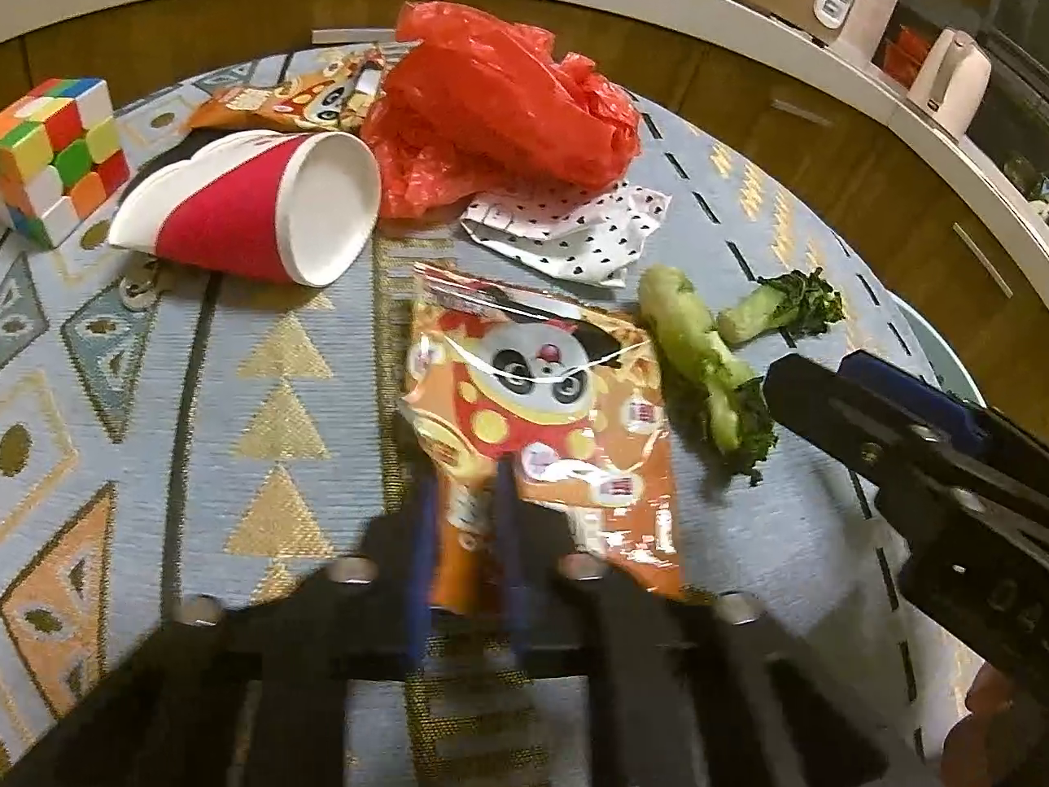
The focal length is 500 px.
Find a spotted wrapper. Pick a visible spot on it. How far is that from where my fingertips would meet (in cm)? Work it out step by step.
Where the fingertips would meet: pixel (468, 480), depth ≈ 13.1 cm
Spotted wrapper: pixel (569, 226), depth ≈ 18.7 cm
Forward = object depth - fingertip depth = 18.7 - 13.1 = 5.6 cm
Right of the fingertips ≈ 3.9 cm
Down from the fingertips ≈ -8.3 cm
Straight-line distance = sqrt(forward^2 + right^2 + down^2) = sqrt(5.6^2 + 3.9^2 + (-8.3)^2) = 10.7 cm
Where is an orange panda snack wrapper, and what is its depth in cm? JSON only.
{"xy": [536, 398], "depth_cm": 14.7}
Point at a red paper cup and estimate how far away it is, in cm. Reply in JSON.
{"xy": [259, 202], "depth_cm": 13.2}
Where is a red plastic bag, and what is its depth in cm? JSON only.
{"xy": [494, 111], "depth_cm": 17.2}
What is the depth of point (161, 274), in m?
0.160
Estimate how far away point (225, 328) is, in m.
0.152
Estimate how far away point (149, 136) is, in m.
0.215
